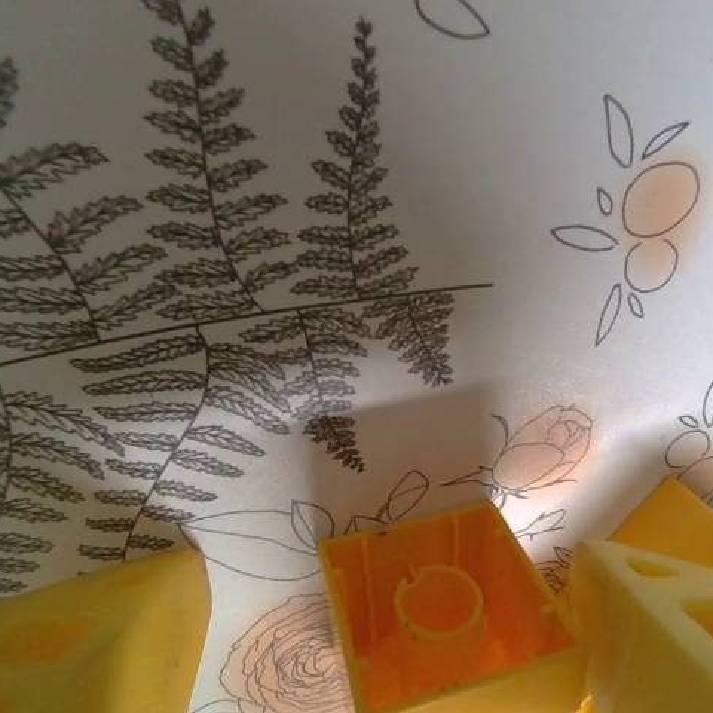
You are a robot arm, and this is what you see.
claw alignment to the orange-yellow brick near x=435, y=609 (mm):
right by 8 and down by 9
